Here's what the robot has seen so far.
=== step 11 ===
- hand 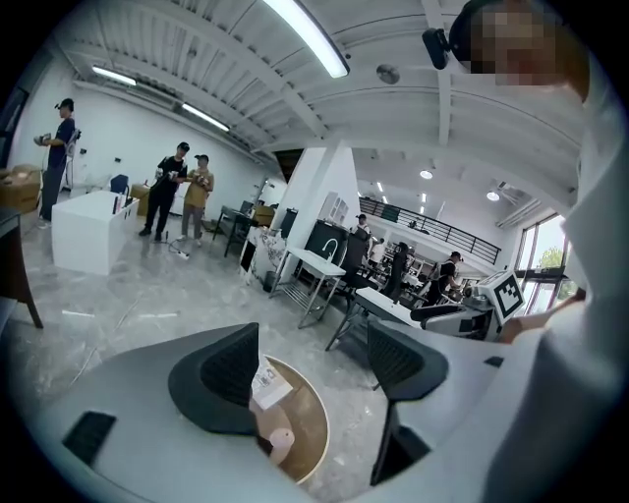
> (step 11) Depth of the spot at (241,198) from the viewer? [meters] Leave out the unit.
4.65
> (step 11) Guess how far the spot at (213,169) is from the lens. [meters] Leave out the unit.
3.57
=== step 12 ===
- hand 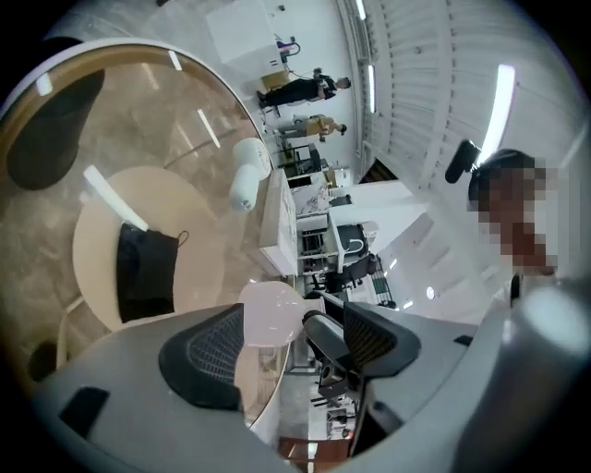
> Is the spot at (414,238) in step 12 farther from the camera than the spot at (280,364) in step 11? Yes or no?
Yes
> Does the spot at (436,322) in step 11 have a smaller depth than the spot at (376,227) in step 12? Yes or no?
Yes
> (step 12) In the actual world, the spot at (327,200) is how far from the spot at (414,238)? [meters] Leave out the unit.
5.55
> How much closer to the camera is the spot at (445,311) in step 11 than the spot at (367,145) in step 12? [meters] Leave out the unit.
3.48
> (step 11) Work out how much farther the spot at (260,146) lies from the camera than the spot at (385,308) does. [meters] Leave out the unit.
2.22
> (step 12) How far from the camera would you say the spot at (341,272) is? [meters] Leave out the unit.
1.73
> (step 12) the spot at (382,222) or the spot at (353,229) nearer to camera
spot at (353,229)
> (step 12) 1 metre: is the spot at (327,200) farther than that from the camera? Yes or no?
Yes
